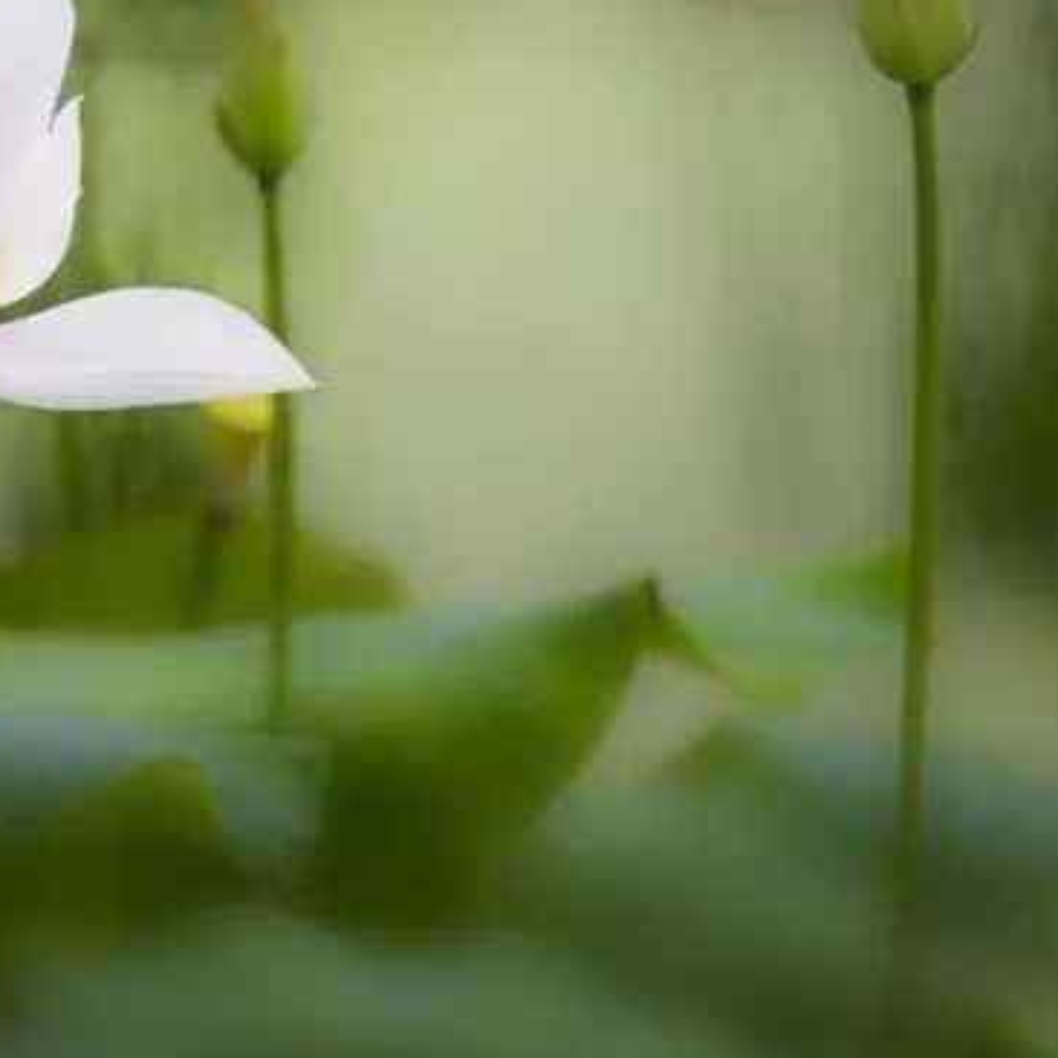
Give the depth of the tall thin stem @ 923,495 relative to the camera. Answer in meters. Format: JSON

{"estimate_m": 1.20}

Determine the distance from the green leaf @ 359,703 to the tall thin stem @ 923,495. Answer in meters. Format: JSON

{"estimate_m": 0.15}

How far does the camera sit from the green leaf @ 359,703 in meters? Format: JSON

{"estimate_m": 1.25}

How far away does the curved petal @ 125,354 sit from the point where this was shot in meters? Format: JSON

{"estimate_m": 1.12}

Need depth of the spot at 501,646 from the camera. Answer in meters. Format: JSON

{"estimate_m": 1.26}

